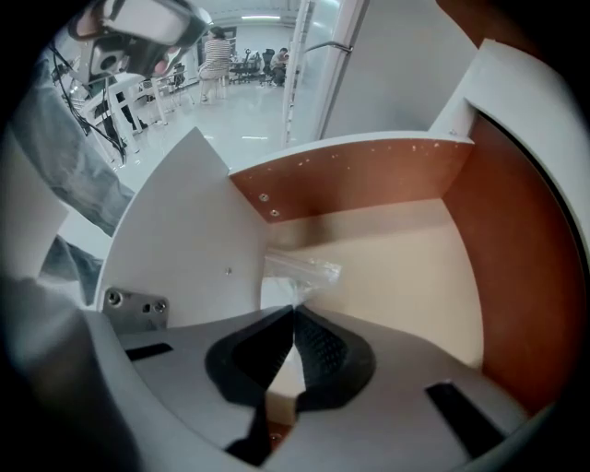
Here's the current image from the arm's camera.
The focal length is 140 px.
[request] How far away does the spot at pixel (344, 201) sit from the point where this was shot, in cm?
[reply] 16.9 cm
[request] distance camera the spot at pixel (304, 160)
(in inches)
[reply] 4.7 in
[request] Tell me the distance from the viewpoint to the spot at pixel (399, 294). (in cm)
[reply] 12.8 cm
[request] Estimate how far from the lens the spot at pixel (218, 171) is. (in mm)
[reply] 114 mm
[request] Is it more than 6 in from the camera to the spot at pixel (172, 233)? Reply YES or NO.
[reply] NO
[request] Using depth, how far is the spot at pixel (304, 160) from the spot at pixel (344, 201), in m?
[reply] 0.077 m
